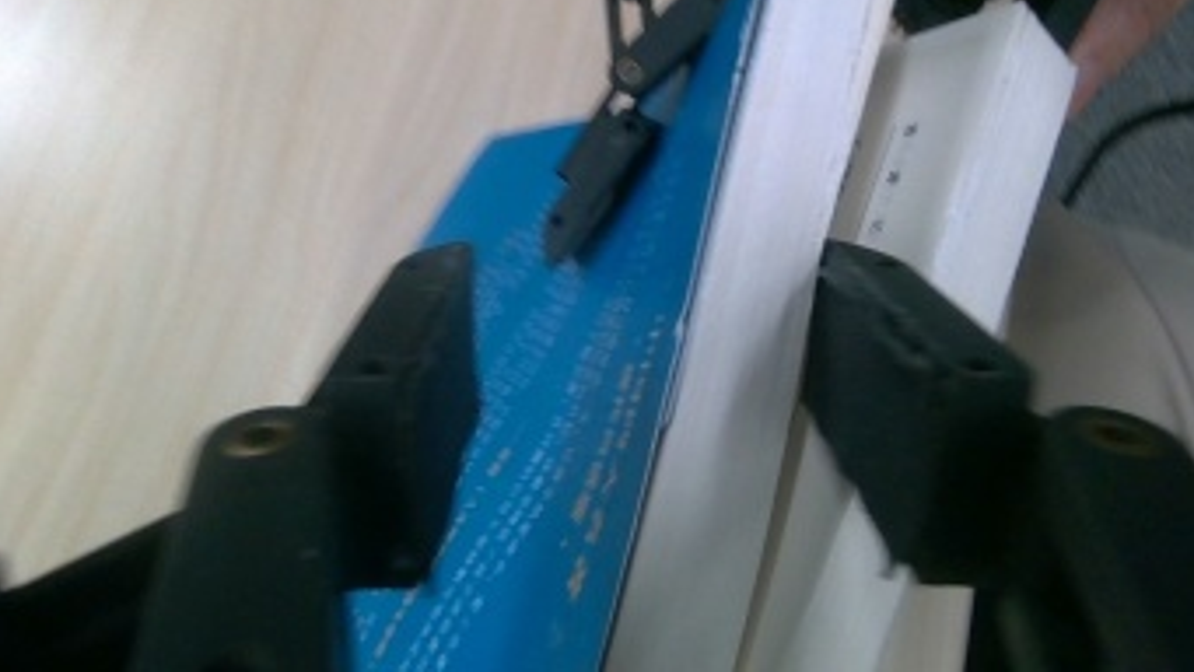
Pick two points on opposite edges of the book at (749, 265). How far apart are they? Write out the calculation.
Physical span ≈ 1.6 cm
Edges: (703, 255), (808, 280)
Span in the image = √((808 − 703)² + (280 − 255)²) = 108 px
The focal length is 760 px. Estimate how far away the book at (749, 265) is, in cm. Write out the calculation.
Distance from the camera = focal length × physical span / span in the image = 760 × 1.6 / 108 = 11.3 cm
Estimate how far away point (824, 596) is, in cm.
11.2
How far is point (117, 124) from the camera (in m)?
0.365
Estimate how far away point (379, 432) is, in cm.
7.4
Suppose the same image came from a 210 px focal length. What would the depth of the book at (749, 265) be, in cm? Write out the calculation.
Distance from the camera = focal length × physical span / span in the image = 210 × 1.6 / 108 = 3.1 cm
